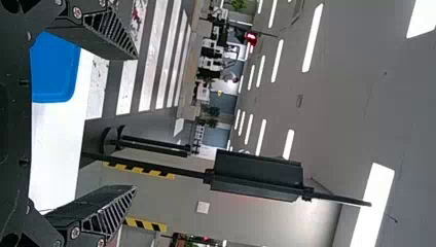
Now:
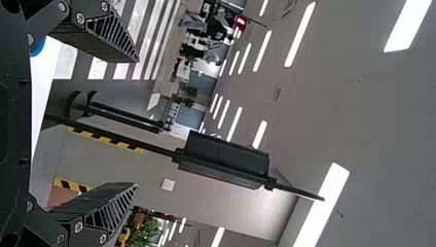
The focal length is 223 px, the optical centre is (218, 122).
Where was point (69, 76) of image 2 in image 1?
[99, 115]
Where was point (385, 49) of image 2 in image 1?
[407, 35]
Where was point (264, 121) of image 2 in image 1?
[291, 130]
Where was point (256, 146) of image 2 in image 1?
[286, 157]
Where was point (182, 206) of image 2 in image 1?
[221, 227]
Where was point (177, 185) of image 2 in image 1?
[211, 206]
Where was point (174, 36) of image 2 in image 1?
[189, 62]
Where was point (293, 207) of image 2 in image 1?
[338, 217]
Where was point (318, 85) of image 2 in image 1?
[341, 85]
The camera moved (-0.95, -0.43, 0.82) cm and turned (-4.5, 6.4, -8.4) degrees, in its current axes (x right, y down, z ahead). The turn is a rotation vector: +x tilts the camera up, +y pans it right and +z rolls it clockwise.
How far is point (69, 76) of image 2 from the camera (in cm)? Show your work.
In image 1: (99, 115)
Lens distortion: small
Corrected for the turn = (99, 115) rotated by (4.5, -6.4, 8.4) degrees = (68, 76)
Disparity in x = 68 − 69 = -1 px, too small to triangulate
Estimated depth ≈ 198.8 cm
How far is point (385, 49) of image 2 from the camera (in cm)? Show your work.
In image 1: (407, 35)
Lens distortion: small
Corrected for the turn = (407, 35) rotated by (4.5, -6.4, 8.4) degrees = (383, 48)
Disparity in x = 383 − 385 = -2 px, too small to triangulate
Estimated depth ≈ 213.0 cm
